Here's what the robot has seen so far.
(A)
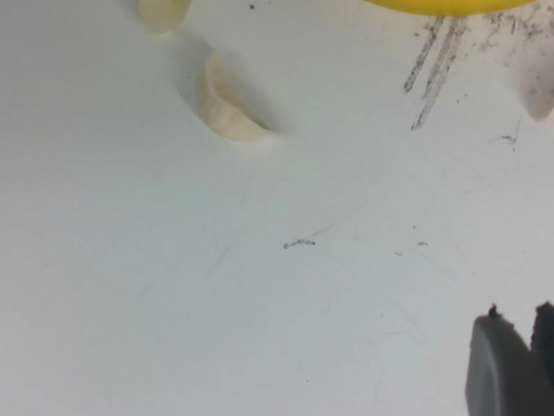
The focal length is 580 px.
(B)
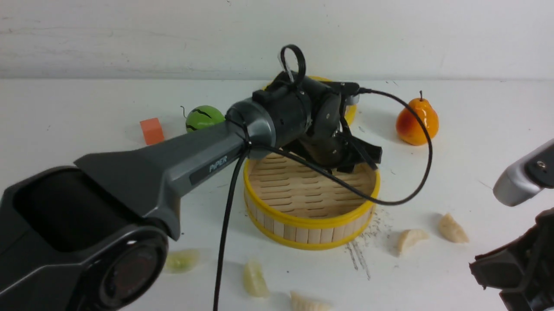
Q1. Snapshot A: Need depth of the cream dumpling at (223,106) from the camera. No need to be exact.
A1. 30 centimetres.

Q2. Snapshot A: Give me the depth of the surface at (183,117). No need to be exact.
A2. 33 centimetres.

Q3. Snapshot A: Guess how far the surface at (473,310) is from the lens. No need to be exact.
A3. 29 centimetres.

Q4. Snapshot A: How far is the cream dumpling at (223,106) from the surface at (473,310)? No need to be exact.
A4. 16 centimetres.

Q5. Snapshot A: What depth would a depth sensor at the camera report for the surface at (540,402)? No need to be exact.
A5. 8 centimetres.

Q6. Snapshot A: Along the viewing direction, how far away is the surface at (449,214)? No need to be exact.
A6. 30 centimetres.

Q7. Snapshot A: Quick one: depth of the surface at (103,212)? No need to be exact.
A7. 32 centimetres.

